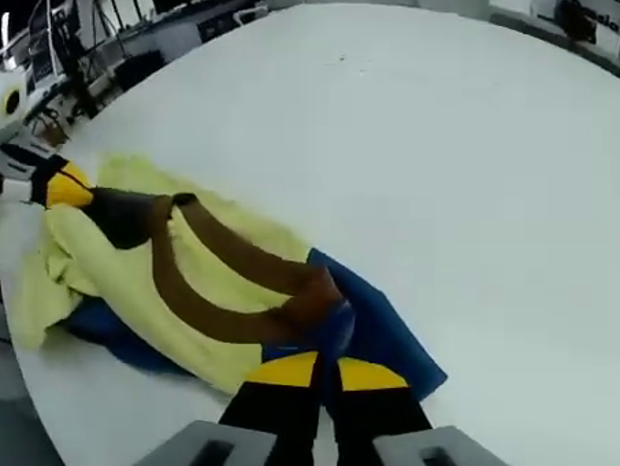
The camera is separated from the spot at (545, 351) by 4.8 inches.
Relative to the camera, the white table at (482, 155) sits at a depth of 9.0 inches.
Relative to the camera, the spot at (351, 189) sits at a depth of 8.8 inches.
Between the spot at (448, 385) and the spot at (400, 232), the object deeper in the scene is the spot at (400, 232).
